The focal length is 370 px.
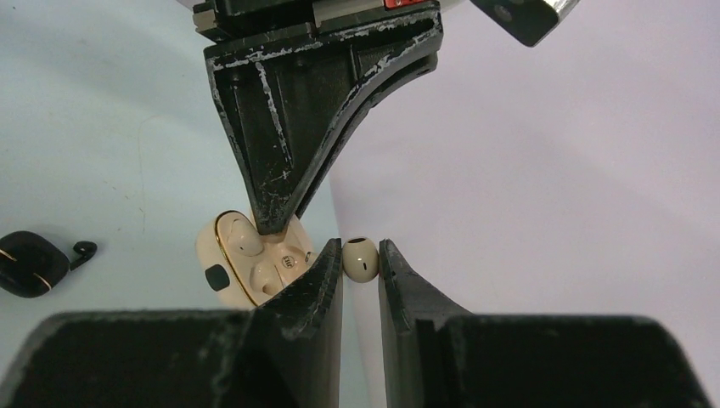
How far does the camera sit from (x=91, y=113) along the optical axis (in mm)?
401

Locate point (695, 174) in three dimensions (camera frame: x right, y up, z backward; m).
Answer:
(0.440, 0.041, -0.478)

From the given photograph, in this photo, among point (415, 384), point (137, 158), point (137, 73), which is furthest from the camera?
point (137, 73)

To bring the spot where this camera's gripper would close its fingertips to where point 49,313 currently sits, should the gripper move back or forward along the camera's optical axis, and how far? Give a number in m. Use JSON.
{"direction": "forward", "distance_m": 0.162}

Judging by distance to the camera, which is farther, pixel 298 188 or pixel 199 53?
pixel 199 53

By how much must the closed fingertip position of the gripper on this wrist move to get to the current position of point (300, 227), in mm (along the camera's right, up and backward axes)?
(-32, 6, -39)

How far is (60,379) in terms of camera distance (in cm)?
3.1

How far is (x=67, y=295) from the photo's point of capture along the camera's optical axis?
0.327 m

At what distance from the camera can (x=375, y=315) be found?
676mm

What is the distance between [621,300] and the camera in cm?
49.6

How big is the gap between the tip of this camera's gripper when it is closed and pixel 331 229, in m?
0.583

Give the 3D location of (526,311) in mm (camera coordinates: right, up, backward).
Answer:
(250, -162, -556)

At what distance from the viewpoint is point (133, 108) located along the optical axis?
448 millimetres

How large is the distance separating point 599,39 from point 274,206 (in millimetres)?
634

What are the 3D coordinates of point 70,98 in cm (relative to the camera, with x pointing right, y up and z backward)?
(-31.5, 11.5, -38.8)

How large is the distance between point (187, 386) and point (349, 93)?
0.141m

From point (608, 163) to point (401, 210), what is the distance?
339 millimetres

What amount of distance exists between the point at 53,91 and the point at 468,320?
19.45 inches

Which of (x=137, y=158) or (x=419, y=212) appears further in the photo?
(x=419, y=212)

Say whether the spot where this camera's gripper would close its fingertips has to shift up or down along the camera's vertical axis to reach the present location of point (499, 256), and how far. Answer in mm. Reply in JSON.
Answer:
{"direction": "down", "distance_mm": 65}

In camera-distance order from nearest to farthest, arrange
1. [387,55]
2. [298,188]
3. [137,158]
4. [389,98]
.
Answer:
[387,55]
[298,188]
[137,158]
[389,98]

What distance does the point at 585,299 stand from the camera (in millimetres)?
519

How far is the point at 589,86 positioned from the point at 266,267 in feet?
1.968

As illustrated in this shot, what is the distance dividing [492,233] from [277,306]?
573 millimetres

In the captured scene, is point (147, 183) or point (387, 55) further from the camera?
point (147, 183)

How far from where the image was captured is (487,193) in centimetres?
62.0

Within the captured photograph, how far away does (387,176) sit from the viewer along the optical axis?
2.384ft
